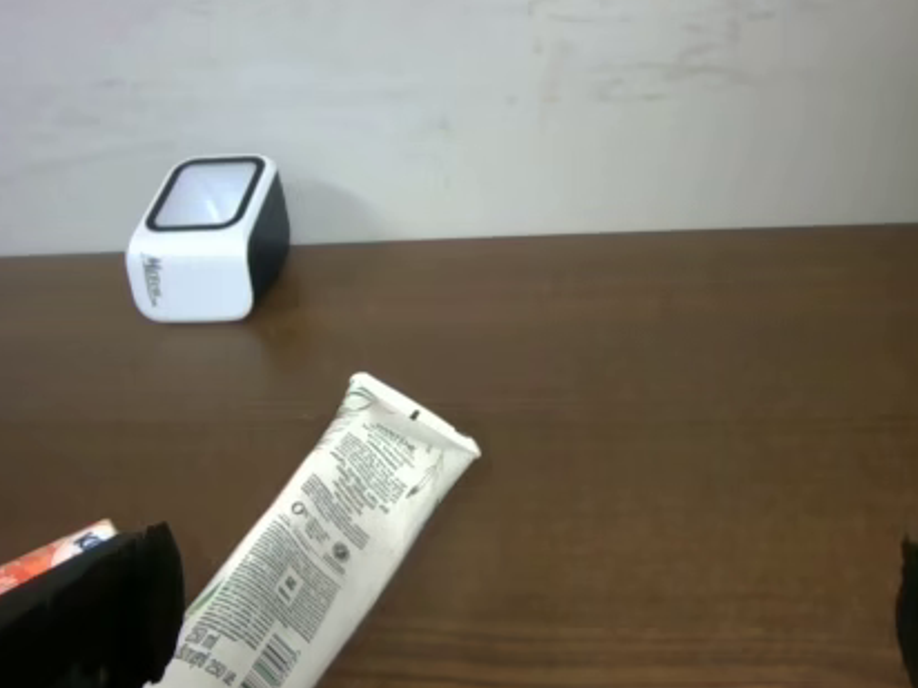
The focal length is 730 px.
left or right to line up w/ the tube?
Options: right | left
left
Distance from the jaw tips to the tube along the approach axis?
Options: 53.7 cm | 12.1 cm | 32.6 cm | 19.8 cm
12.1 cm
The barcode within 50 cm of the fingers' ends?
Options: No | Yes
Yes
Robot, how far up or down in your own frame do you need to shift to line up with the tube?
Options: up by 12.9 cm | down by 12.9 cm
down by 12.9 cm
